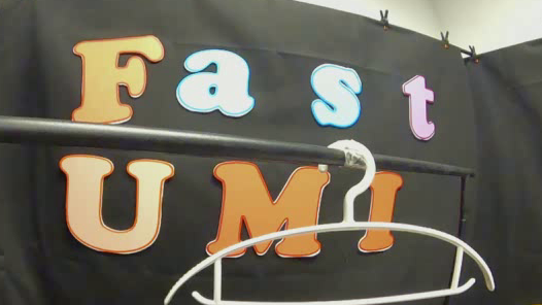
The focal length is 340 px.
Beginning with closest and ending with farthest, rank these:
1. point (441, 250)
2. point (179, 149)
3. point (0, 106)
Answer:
1. point (179, 149)
2. point (0, 106)
3. point (441, 250)

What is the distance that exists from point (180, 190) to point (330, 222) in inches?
18.11

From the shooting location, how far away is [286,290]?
3.059ft

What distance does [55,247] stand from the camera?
0.78 meters

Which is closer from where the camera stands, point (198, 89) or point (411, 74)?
point (198, 89)

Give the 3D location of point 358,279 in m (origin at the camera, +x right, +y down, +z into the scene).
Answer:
(0.300, 0.444, 0.959)

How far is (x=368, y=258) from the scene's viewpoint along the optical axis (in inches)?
38.38

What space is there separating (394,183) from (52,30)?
4.205ft

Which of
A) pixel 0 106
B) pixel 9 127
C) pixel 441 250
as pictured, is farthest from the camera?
pixel 441 250

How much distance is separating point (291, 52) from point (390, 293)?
95.6 cm

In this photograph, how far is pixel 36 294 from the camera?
72.8cm

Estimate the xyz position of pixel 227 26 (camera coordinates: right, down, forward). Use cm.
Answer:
(-12.6, -48.7, 104.0)

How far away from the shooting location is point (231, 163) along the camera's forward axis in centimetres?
93.5

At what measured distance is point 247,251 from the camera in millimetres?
929

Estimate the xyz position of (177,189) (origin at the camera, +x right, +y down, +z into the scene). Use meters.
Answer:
(-0.262, 0.118, 0.898)

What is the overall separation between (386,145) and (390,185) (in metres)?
0.19

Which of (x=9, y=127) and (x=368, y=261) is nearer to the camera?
(x=9, y=127)

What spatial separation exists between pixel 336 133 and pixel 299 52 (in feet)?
1.08

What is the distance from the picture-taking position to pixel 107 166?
2.774 feet

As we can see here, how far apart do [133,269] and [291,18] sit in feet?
3.51

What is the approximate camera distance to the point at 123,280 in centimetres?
82.0

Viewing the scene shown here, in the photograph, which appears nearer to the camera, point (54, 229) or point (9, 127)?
point (9, 127)

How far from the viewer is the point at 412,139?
1.17 metres
